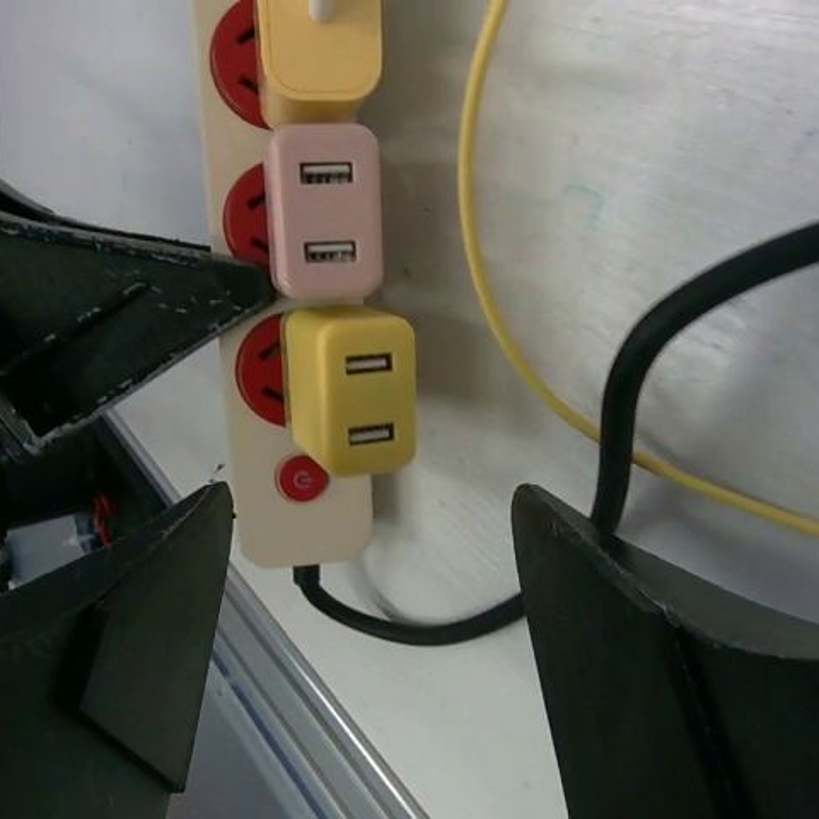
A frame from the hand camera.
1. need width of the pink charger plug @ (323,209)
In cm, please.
2.7 cm.
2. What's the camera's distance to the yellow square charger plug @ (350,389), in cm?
16.1 cm.
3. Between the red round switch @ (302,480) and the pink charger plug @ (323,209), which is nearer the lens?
The pink charger plug.
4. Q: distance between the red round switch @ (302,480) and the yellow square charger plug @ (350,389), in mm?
61 mm.
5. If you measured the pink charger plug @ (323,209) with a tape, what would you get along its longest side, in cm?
4.0 cm.
